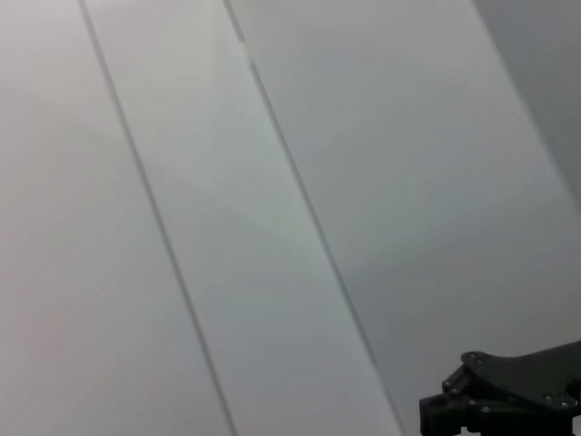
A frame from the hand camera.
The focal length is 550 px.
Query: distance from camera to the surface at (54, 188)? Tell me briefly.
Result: 567mm, roughly.
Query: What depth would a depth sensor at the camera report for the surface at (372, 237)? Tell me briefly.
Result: Maybe 903mm.
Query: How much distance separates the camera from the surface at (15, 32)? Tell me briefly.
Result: About 603mm.
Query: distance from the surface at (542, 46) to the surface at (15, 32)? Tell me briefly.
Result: About 880mm apart.
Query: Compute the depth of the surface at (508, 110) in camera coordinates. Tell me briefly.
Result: I'd say 823mm.
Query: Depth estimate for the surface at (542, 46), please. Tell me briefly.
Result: It's roughly 1025mm from the lens.
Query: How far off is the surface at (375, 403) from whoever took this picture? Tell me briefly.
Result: It's about 881mm away.
